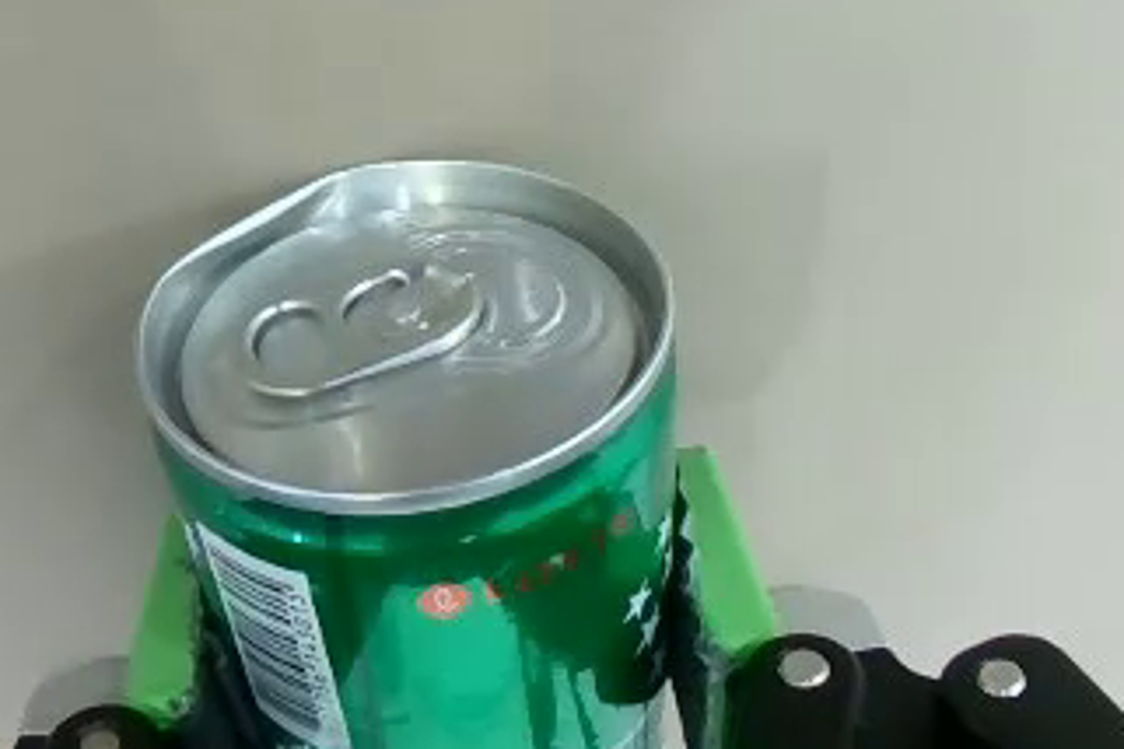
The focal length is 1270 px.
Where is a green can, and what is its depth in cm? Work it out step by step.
Location: (407, 379)
Endpoints: (197, 567), (667, 567)
Apparent size = 667 - 197 = 470 px
Real size ≈ 4.8 cm
Distance = focal length * real size / apparent size = 1270 * 4.8 / 470 = 13.0 cm
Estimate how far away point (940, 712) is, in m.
0.10
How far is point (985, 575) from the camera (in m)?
0.22
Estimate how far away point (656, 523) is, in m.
0.13
